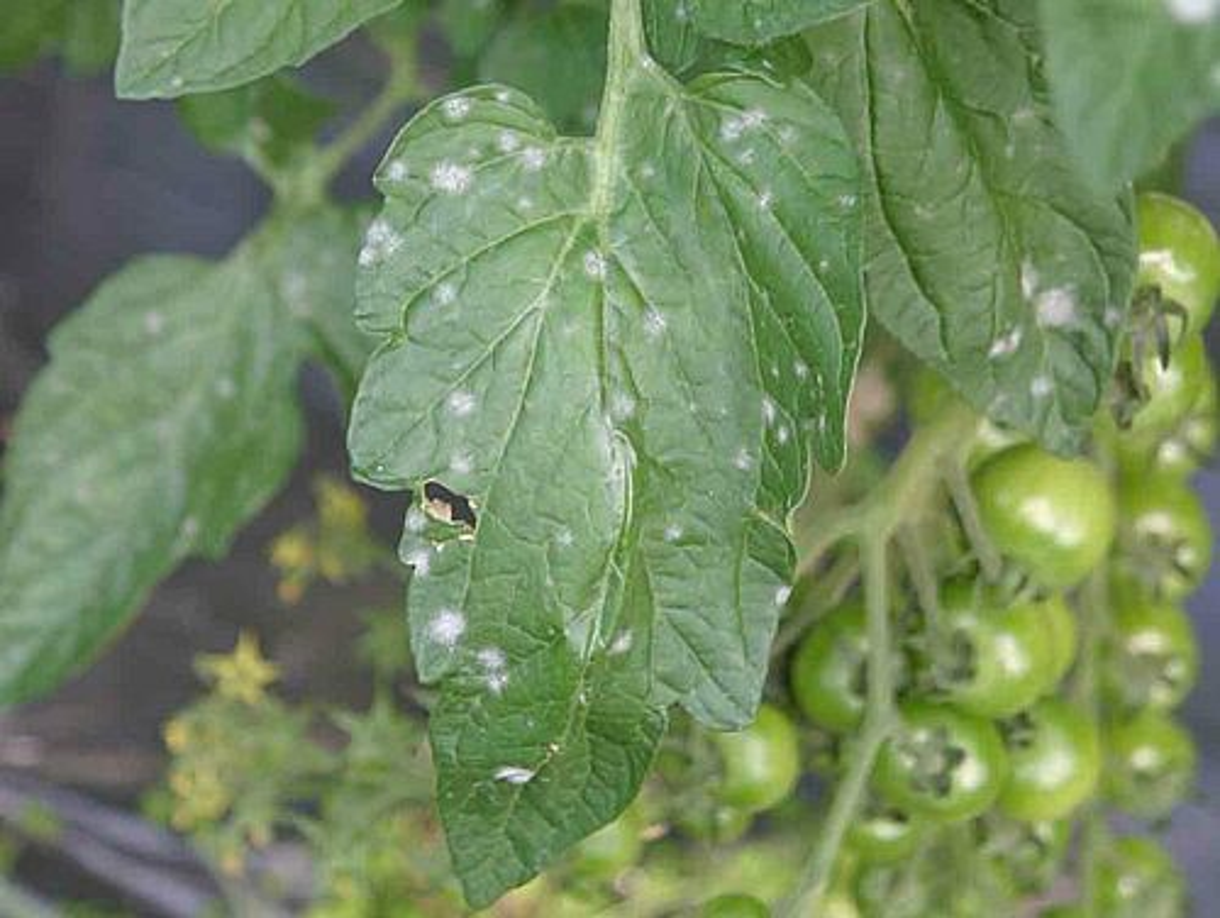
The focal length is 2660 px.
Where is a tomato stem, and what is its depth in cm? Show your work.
Position in the image: (972, 521)
Opposite edges: (952, 465), (994, 582)
Apparent size = √((994 − 952)² + (582 − 465)²) = 124 px
True size ≈ 2.2 cm
Distance = focal length × true size ÷ apparent size = 2660 × 2.2 ÷ 124 = 47.2 cm
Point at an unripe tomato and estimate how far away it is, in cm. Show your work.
Position in the image: (1045, 513)
Opposite edges: (989, 460), (1099, 560)
Apparent size = √((1099 − 989)² + (560 − 460)²) = 149 px
True size ≈ 2.7 cm
Distance = focal length × true size ÷ apparent size = 2660 × 2.7 ÷ 149 = 48.2 cm
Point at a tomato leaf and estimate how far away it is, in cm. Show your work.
Position in the image: (599, 421)
Opposite edges: (518, 882), (657, 69)
Apparent size = √((657 − 518)² + (882 − 69)²) = 825 px
True size ≈ 12.7 cm
Distance = focal length × true size ÷ apparent size = 2660 × 12.7 ÷ 825 = 40.9 cm
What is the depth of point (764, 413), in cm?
40.7
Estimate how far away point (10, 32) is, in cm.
59.8
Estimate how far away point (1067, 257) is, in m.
0.436
